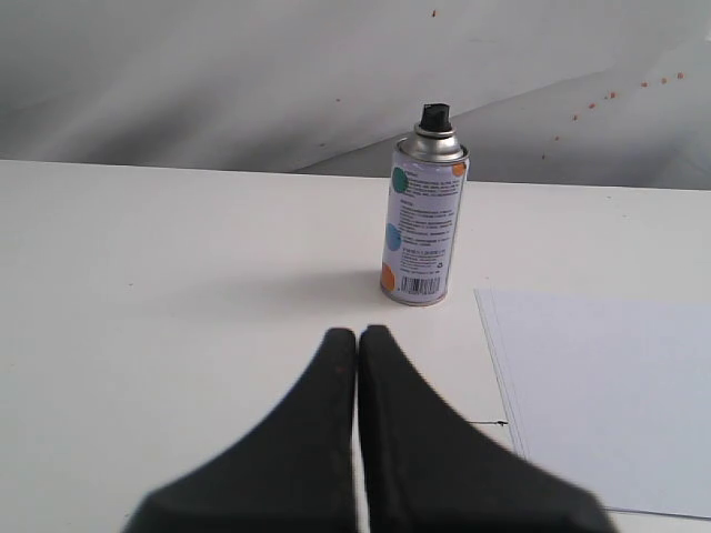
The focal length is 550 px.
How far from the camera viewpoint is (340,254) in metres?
0.527

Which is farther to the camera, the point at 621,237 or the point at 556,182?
the point at 556,182

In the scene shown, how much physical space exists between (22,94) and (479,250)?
624mm

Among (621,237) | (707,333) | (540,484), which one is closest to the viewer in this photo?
(540,484)

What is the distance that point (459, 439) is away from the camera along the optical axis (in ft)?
0.244

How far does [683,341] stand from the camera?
438 millimetres

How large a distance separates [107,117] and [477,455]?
0.784 meters

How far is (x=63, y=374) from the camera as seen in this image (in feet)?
1.226

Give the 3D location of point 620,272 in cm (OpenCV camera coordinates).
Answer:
(25.3, 2.9, 52.4)

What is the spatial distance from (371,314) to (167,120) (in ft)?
1.510

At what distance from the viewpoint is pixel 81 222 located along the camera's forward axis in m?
0.557

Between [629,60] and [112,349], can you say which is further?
[629,60]

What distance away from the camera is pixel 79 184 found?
630mm

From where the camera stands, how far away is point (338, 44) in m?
0.696

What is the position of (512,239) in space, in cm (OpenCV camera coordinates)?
(16.6, -0.3, 57.2)

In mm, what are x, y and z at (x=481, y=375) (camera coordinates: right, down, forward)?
(92, 96, 393)

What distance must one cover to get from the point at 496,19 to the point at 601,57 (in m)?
0.150

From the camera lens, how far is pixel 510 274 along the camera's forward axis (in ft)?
1.681

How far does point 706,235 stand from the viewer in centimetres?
59.8

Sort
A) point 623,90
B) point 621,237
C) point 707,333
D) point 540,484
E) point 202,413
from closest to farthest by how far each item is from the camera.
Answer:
1. point 540,484
2. point 202,413
3. point 707,333
4. point 621,237
5. point 623,90

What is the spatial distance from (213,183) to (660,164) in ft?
2.064

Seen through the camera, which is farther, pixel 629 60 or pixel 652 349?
pixel 629 60

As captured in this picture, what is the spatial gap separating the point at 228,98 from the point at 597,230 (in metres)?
0.486
